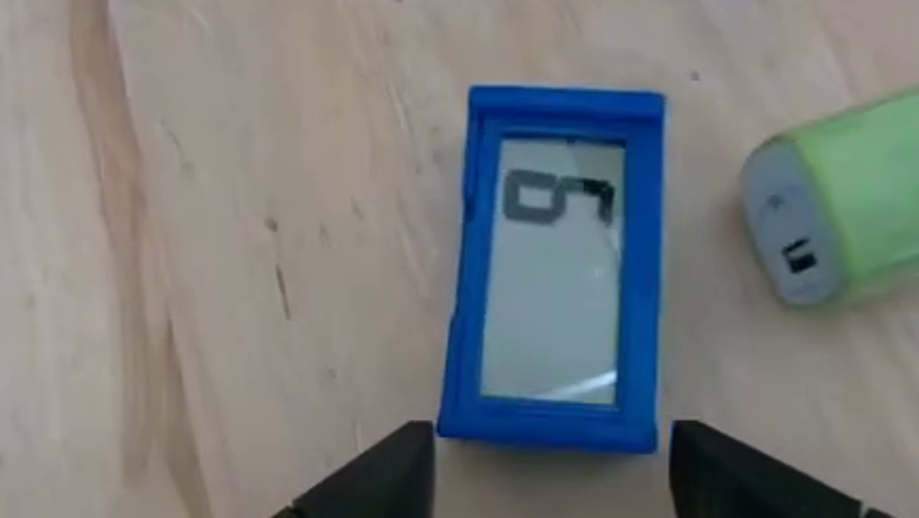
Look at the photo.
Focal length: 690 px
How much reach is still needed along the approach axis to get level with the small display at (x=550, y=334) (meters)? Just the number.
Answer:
0.013
